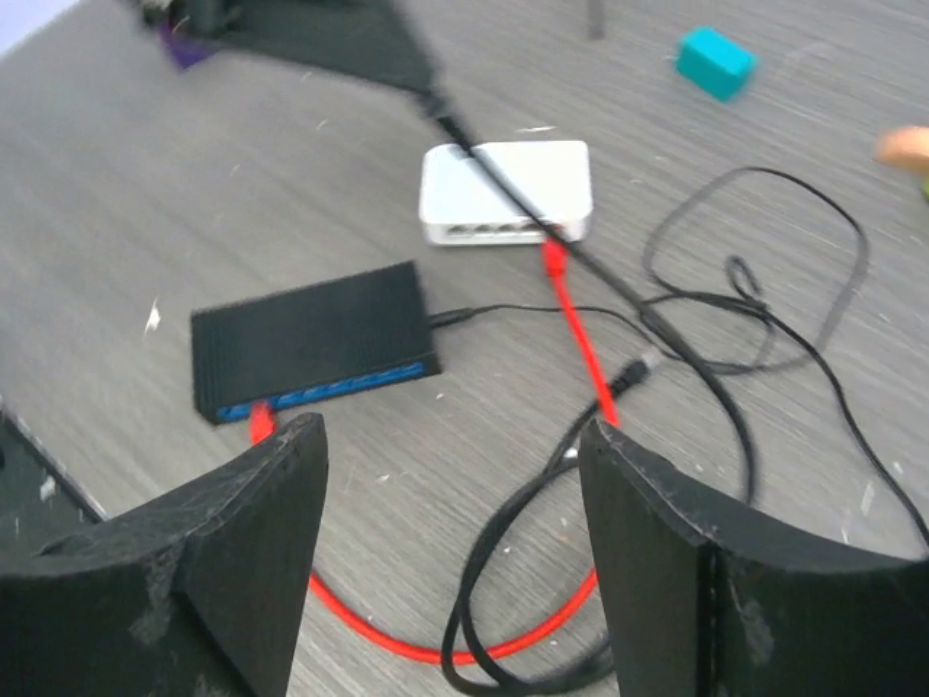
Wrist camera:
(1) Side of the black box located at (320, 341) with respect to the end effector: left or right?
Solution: left
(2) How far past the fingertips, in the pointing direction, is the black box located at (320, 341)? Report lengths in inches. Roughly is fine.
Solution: 6 inches
